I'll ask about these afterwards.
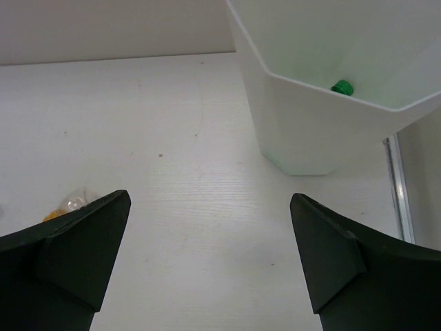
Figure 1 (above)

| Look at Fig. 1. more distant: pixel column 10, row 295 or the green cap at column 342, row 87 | the green cap at column 342, row 87 |
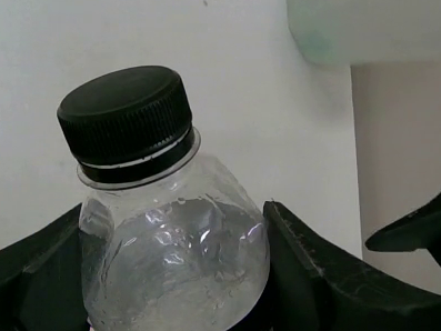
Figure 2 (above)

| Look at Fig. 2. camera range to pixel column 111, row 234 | 11cm |
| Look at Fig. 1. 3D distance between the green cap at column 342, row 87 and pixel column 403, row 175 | 17cm |
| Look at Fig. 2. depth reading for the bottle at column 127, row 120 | 10cm |
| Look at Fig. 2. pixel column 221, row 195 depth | 12cm |
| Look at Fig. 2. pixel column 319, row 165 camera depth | 68cm |
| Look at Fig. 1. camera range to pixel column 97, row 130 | 53cm |
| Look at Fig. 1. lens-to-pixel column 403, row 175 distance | 43cm |
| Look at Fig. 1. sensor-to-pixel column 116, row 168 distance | 50cm |
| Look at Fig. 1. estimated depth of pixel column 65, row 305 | 9cm |
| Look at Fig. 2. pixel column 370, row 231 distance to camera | 84cm |
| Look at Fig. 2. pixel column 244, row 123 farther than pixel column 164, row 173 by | 43cm |
